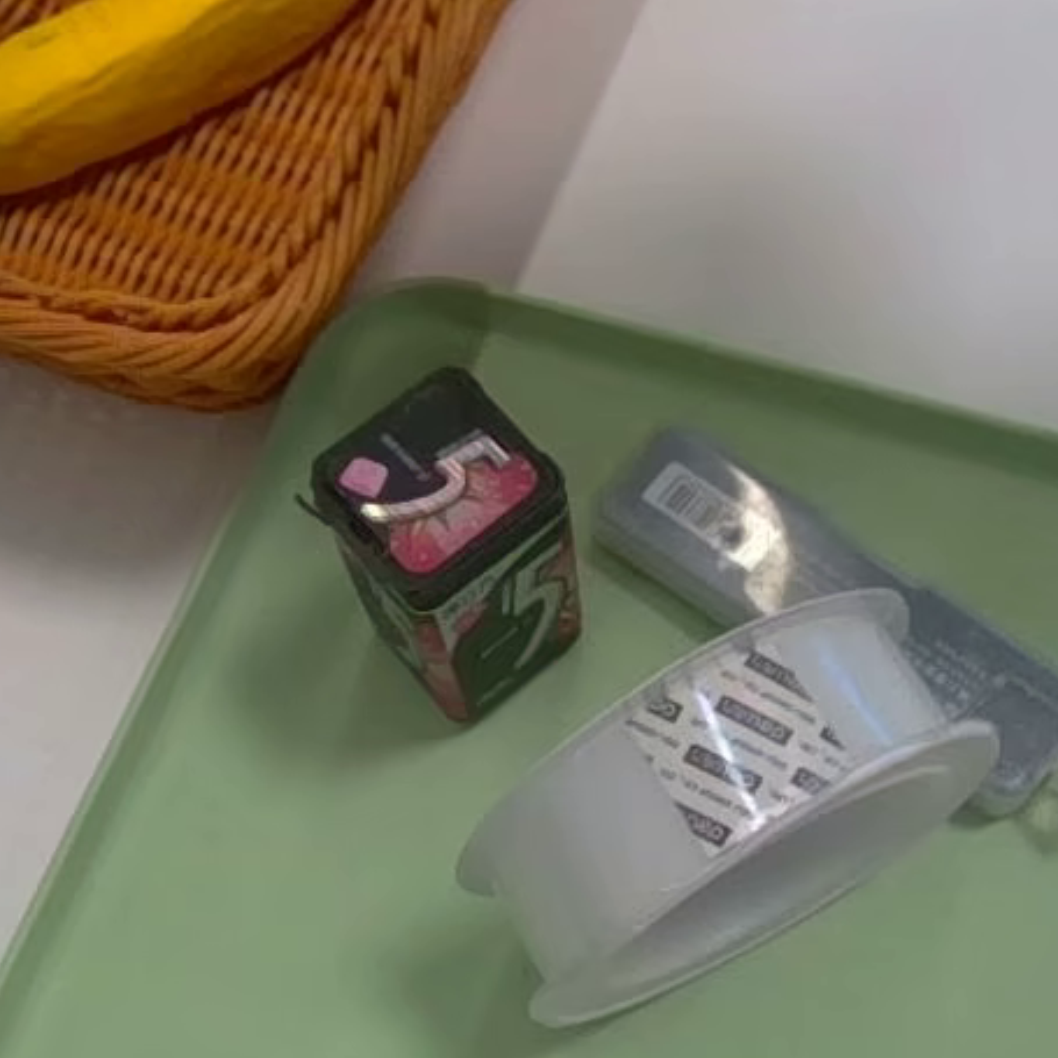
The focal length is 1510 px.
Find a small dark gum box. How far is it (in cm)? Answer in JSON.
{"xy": [454, 542], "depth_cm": 30.5}
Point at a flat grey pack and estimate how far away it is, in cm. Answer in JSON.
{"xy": [782, 559], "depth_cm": 36.3}
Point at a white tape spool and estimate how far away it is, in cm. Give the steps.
Location: (738, 803)
Opposite edges: (513, 920), (929, 682)
Size in pixels = √((929 − 513)² + (920 − 682)²) = 479 px
Real size ≈ 8.9 cm
Depth = focal length × real size ÷ size in pixels = 1510 × 8.9 ÷ 479 = 28.1 cm
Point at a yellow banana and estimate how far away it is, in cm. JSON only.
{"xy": [154, 36], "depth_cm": 41.5}
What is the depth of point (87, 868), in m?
0.38
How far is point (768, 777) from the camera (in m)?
0.26
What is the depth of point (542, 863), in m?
0.28
